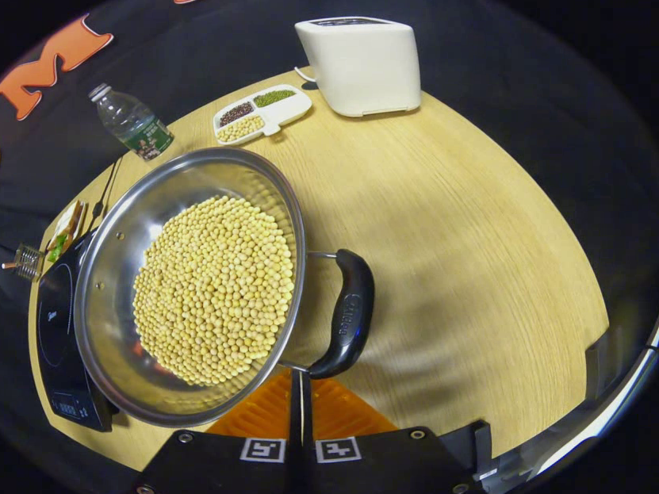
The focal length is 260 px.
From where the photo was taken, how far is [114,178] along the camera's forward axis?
0.394 meters

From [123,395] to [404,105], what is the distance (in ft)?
1.509

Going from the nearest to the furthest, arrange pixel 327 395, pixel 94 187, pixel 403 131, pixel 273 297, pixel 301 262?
pixel 327 395
pixel 301 262
pixel 273 297
pixel 403 131
pixel 94 187

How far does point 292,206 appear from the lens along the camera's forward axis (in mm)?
147

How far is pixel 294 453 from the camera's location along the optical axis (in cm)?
5.7

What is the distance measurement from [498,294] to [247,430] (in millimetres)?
194

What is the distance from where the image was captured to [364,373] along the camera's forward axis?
159 mm

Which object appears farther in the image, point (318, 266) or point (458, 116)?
point (458, 116)

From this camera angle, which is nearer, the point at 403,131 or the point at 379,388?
the point at 379,388

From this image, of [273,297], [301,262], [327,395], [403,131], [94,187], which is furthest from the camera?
[94,187]

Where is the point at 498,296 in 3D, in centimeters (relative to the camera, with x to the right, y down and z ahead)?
(13.5, 4.1, 16.4)

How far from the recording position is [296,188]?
255mm

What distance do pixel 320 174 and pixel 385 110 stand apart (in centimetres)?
13.7

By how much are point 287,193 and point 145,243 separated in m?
0.206

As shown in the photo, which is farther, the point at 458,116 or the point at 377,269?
the point at 458,116

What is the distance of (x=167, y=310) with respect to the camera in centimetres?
19.9

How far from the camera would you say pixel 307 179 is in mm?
258

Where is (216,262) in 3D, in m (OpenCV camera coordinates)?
(-0.101, 0.015, 0.209)

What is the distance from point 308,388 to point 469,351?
12.2cm

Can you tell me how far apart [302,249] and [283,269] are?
0.058 meters

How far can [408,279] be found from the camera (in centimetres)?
18.8

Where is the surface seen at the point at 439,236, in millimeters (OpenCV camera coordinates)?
(93, -11, 199)

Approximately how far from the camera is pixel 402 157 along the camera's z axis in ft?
0.816
